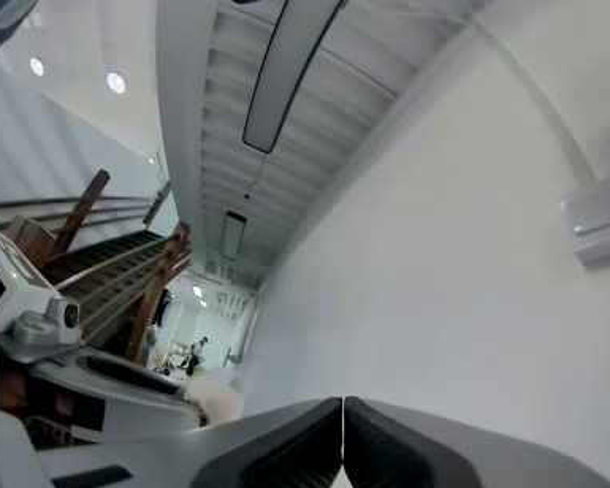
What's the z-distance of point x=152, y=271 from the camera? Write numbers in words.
two hundred sixty-one centimetres
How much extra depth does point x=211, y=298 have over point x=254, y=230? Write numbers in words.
one hundred eighty-one centimetres
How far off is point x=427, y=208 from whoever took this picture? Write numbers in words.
fifty-five centimetres
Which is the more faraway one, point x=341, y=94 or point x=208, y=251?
point x=208, y=251
